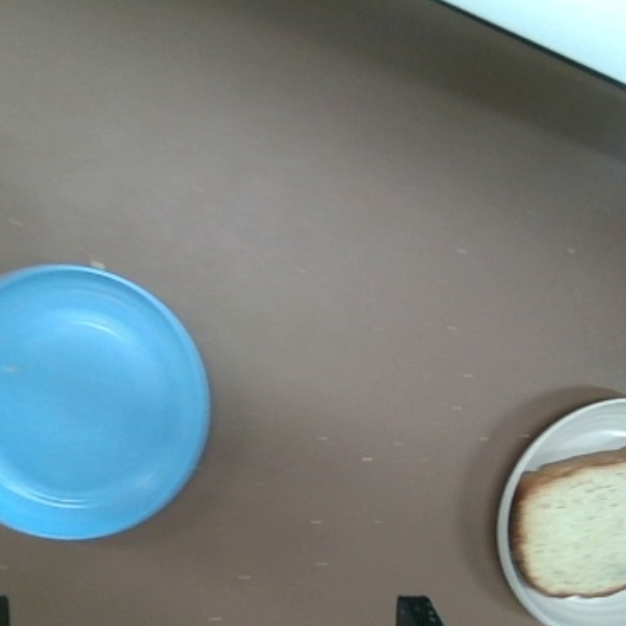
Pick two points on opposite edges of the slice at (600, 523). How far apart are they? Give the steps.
Real size: about 10.9 cm
Edge pixels: (587, 454), (614, 591)
Size in the image = sqrt((614 - 587)^2 + (591 - 454)^2) = 140 px
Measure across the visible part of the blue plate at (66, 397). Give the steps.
Real size: about 19.7 cm
Edge pixels: (65, 266), (65, 537)
Size in the image = 537 - 266 = 271 px
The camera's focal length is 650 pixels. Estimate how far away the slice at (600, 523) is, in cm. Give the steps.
Distance from the camera = focal length * real size / size in the image = 650 * 10.9 / 140 = 50.6 cm
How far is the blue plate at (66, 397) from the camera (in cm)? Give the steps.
Distance from the camera = focal length * real size / size in the image = 650 * 19.7 / 271 = 47.3 cm
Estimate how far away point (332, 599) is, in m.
0.520
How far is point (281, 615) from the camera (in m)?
0.519
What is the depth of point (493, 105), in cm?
48.7
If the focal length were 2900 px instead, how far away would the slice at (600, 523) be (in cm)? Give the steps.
Distance from the camera = focal length * real size / size in the image = 2900 * 10.9 / 140 = 225.8 cm
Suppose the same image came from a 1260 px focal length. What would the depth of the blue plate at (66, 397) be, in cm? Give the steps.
Distance from the camera = focal length * real size / size in the image = 1260 * 19.7 / 271 = 91.6 cm
